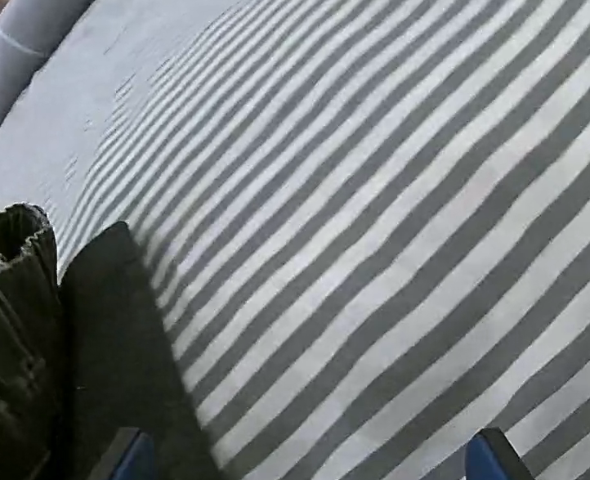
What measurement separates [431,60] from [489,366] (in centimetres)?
13.2

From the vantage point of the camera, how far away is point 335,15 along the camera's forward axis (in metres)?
0.263

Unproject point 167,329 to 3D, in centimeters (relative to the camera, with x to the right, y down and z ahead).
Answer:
(-5.9, 4.0, 22.4)

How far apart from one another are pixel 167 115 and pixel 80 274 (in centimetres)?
12.5

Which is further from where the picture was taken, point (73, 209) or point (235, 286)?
point (73, 209)

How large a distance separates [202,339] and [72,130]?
15.06 inches

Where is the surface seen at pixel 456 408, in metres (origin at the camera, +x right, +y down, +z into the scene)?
(0.046, 0.047, 0.132)

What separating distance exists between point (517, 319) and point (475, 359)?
17 mm

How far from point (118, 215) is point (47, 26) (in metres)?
0.821

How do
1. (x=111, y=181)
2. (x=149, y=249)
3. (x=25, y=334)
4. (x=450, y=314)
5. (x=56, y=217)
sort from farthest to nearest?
(x=56, y=217), (x=111, y=181), (x=149, y=249), (x=25, y=334), (x=450, y=314)

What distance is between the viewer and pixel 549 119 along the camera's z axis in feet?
0.502

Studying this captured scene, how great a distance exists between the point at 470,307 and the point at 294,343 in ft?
0.211

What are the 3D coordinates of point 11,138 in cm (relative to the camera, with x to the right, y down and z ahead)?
(-48.6, -18.7, 76.0)

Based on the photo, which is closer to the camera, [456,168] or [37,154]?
[456,168]

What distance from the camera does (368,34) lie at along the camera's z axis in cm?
23.6

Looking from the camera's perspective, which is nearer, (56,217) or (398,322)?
(398,322)

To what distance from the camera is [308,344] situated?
0.564ft

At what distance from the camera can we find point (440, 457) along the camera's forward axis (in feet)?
0.422

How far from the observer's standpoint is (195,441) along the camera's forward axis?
18.1cm

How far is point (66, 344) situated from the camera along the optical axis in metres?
0.247

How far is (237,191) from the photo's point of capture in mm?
239

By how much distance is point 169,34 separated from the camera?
431 millimetres

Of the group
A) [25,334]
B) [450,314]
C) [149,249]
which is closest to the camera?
[450,314]
